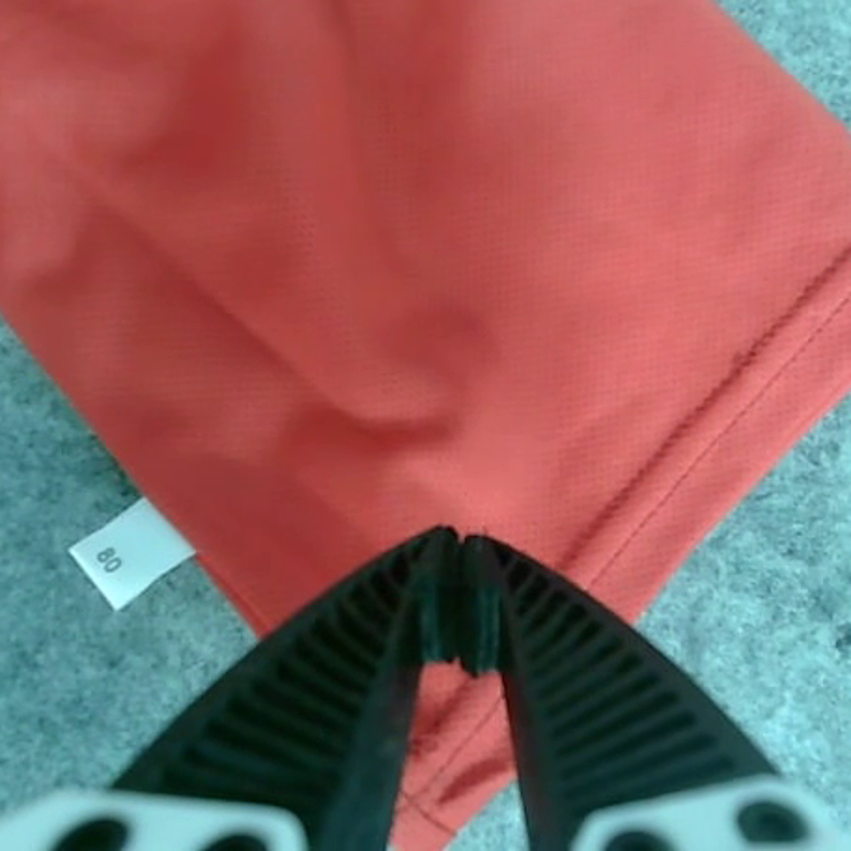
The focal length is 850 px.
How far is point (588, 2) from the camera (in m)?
0.165
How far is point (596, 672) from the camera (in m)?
0.095
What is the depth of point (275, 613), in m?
0.152
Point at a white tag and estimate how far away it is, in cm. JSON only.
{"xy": [125, 557], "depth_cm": 16.8}
